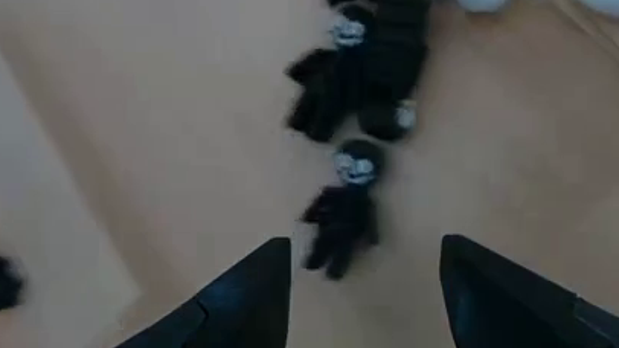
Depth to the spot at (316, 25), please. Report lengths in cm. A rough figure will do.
13 centimetres
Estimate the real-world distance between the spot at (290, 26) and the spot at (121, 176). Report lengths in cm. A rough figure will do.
7 centimetres
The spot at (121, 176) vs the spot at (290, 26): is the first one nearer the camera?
no
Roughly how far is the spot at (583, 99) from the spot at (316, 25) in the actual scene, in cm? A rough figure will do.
7 centimetres
